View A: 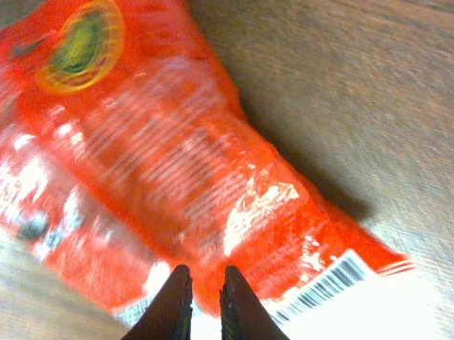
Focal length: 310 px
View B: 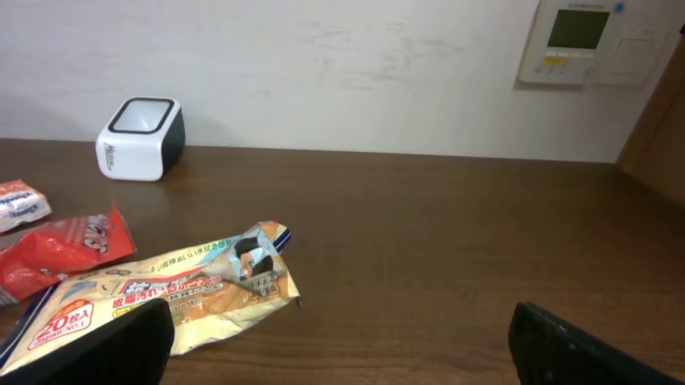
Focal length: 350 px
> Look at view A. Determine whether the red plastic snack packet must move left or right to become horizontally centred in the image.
right
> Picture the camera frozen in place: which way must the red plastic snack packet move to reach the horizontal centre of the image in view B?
right
